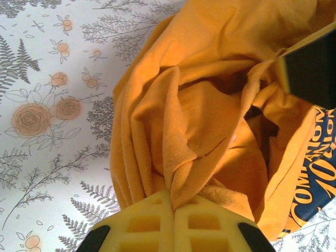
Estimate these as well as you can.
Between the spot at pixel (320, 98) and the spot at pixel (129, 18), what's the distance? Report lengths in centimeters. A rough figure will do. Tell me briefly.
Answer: From the spot at pixel (320, 98) to the spot at pixel (129, 18) it is 25 cm.
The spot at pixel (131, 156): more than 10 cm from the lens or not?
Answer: yes
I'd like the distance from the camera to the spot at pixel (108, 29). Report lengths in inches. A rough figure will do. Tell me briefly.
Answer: The estimated depth of the spot at pixel (108, 29) from the camera is 11 in.
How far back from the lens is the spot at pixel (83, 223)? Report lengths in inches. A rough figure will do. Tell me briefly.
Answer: The distance between the lens and the spot at pixel (83, 223) is 9 in.
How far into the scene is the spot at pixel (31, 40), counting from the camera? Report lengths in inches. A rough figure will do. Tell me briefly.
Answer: The spot at pixel (31, 40) lies at roughly 10 in from the camera.
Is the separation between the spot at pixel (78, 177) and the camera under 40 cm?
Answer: yes
